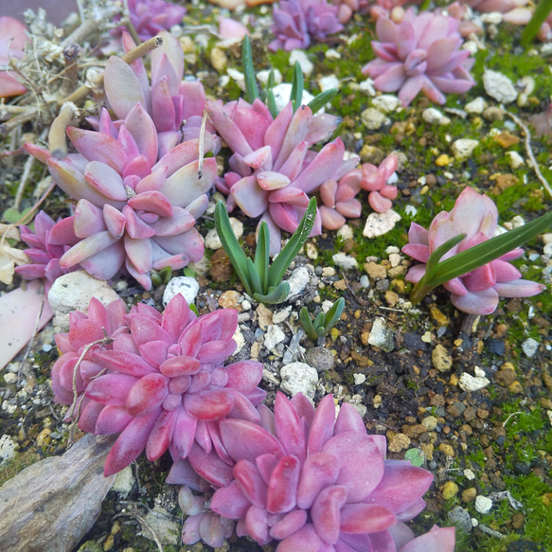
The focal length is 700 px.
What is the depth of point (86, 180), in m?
0.24
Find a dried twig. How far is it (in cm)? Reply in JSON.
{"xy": [530, 151], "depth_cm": 29.9}
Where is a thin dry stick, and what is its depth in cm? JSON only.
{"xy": [125, 58], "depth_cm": 25.7}
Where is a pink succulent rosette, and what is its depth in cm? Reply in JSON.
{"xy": [169, 385], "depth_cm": 21.4}
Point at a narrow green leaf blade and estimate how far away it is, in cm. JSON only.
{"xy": [231, 245], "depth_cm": 24.1}
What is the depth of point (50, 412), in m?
0.25
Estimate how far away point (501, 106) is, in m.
0.32
